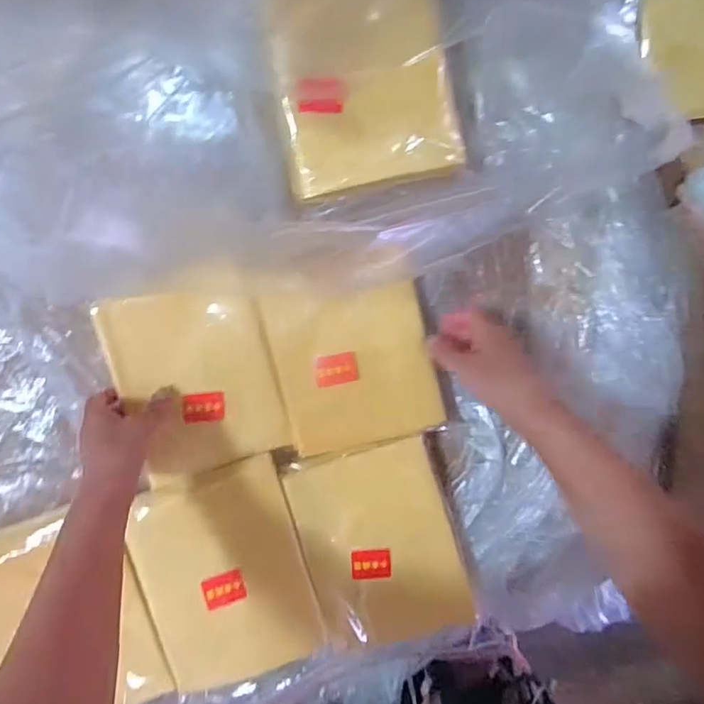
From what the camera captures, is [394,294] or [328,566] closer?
[394,294]

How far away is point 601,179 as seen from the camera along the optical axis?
1.793ft

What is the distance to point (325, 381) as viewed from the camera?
0.55 m

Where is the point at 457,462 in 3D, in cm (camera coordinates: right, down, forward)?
(11.2, 11.5, 62.2)

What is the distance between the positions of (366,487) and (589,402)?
10.08 inches

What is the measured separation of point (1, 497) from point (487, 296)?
555 millimetres

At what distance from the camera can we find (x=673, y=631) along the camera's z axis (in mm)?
375

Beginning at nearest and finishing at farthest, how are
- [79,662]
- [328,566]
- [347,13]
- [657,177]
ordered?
[79,662] < [347,13] < [657,177] < [328,566]

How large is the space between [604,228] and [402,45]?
0.28 m

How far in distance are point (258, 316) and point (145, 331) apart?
0.373 feet

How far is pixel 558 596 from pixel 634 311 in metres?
0.31

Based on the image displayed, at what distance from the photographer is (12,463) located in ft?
1.80

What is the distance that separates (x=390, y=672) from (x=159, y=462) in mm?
355

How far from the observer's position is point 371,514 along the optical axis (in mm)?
583

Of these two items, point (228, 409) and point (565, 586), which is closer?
point (228, 409)

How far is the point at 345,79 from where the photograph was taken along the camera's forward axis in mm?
445

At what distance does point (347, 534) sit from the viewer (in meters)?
0.58

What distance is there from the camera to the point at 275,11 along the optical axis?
1.355 feet

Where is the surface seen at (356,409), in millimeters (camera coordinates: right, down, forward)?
(2, 53, 559)

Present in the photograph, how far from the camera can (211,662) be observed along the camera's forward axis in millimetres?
593

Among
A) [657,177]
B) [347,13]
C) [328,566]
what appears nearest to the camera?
[347,13]

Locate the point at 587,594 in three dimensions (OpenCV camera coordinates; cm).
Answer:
(23.3, 23.6, 60.4)

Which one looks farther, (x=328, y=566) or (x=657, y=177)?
(x=328, y=566)
